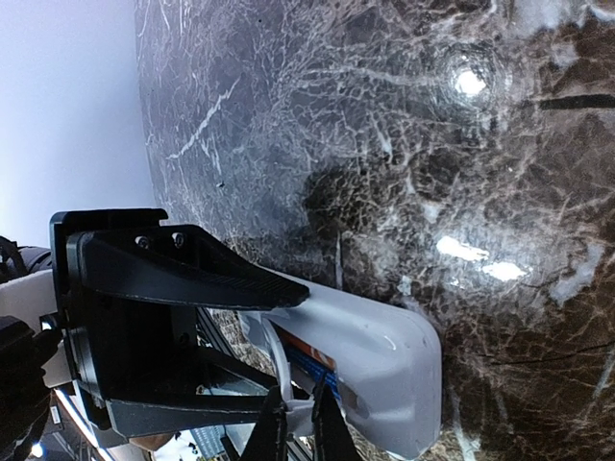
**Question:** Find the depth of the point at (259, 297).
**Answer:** about 0.098 m

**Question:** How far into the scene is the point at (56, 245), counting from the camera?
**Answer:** about 0.109 m

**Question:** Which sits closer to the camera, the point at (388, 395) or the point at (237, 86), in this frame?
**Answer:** the point at (388, 395)

